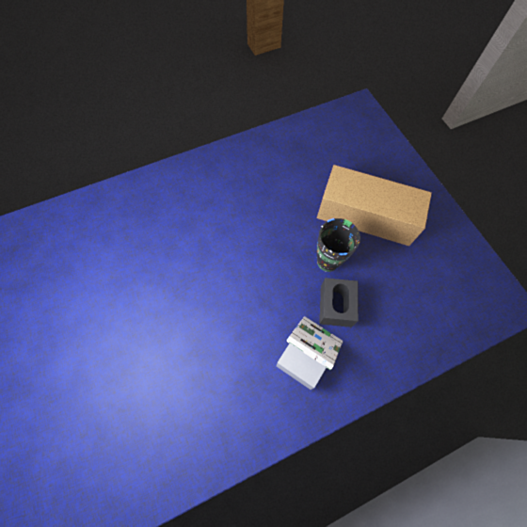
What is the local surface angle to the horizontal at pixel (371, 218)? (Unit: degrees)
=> 90 degrees
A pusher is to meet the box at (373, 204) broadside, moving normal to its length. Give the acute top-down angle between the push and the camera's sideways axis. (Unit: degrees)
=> 73 degrees
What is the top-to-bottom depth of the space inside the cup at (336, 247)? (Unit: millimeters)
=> 124 millimeters
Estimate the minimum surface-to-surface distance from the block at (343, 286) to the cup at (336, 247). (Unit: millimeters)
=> 28 millimeters
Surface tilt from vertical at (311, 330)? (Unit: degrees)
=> 41 degrees
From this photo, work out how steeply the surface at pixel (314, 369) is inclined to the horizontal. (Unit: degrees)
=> 0 degrees
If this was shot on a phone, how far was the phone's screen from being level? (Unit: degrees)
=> 23 degrees
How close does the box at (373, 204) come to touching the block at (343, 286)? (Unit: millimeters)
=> 150 millimeters
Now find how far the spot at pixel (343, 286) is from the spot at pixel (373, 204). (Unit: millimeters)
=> 193 millimeters
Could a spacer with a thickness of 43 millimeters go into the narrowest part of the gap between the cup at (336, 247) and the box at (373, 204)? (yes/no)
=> Yes
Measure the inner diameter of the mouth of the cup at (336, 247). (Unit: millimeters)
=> 76 millimeters
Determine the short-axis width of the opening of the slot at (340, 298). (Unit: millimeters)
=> 35 millimeters
